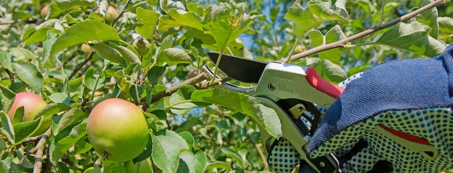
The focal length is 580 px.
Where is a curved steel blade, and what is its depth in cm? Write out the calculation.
Pixel: (239, 67)
Edges: (207, 55), (262, 74)
Apparent size = sqrt((262 - 207)^2 + (74 - 55)^2) = 58 px
Real size ≈ 5.4 cm
Distance = focal length * real size / apparent size = 580 * 5.4 / 58 = 54.0 cm
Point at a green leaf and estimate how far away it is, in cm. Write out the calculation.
Pixel: (238, 106)
Edges: (194, 91), (281, 125)
Apparent size = sqrt((281 - 194)^2 + (125 - 91)^2) = 93 px
Real size ≈ 7.8 cm
Distance = focal length * real size / apparent size = 580 * 7.8 / 93 = 48.6 cm
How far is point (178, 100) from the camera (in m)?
0.531
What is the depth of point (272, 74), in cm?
50.9
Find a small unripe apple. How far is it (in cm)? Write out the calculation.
Pixel: (117, 130)
Edges: (98, 103), (137, 156)
Apparent size = sqrt((137 - 98)^2 + (156 - 103)^2) = 66 px
Real size ≈ 5.5 cm
Distance = focal length * real size / apparent size = 580 * 5.5 / 66 = 48.3 cm
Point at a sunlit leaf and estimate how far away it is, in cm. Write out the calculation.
Pixel: (412, 39)
Edges: (378, 36), (445, 46)
Apparent size = sqrt((445 - 378)^2 + (46 - 36)^2) = 68 px
Real size ≈ 6.6 cm
Distance = focal length * real size / apparent size = 580 * 6.6 / 68 = 56.3 cm
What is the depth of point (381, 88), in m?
0.464
